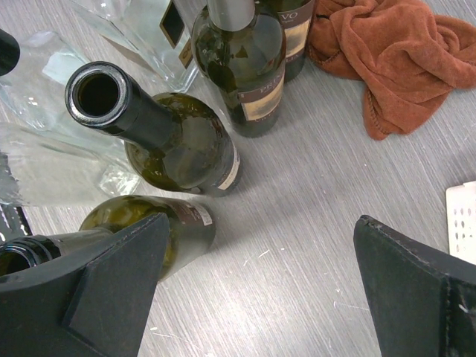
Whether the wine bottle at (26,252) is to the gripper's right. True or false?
false

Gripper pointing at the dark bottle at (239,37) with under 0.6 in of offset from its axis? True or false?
false

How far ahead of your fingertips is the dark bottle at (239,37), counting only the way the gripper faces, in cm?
13.5

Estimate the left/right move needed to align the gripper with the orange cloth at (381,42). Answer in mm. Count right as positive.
+144

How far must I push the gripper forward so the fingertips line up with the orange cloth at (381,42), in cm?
29.2

